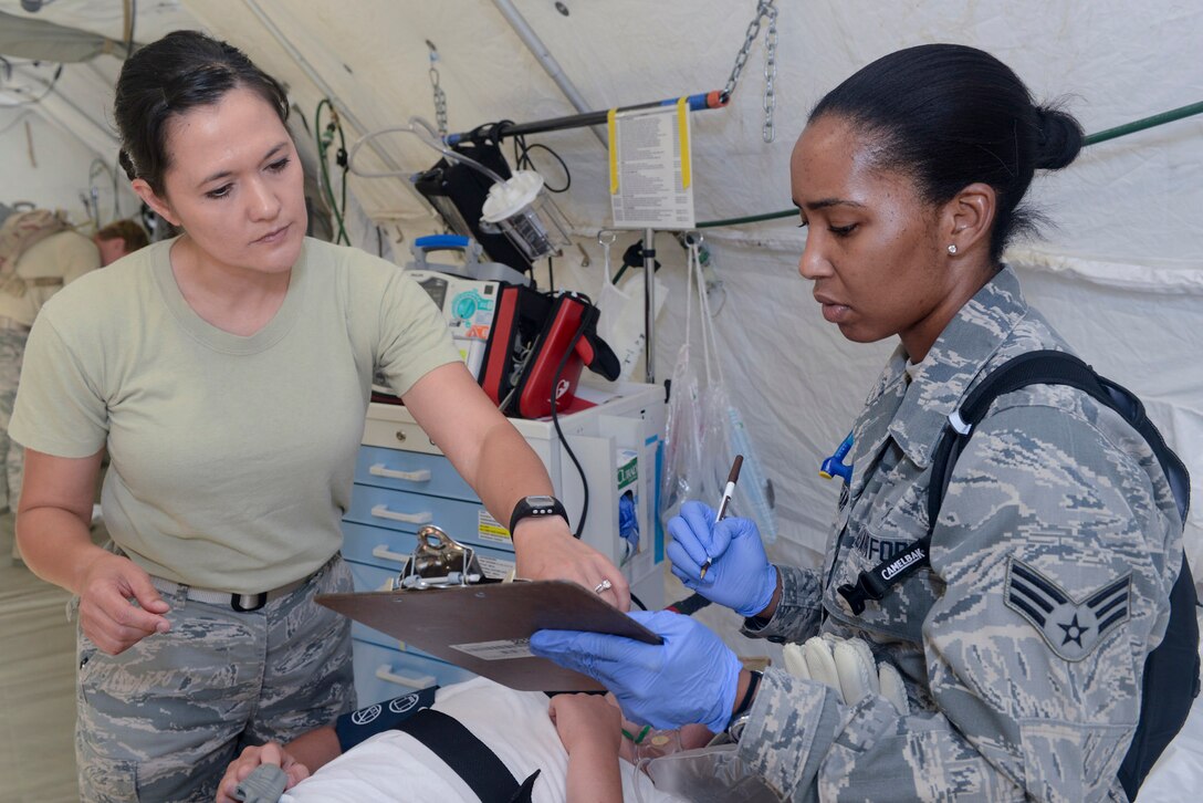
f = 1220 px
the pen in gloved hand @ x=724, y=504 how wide About 1.1 cm.
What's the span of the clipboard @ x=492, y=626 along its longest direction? About 27.0 cm.
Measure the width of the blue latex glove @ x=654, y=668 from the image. About 8.6 cm.
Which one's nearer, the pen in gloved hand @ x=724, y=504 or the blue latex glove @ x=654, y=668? The blue latex glove.
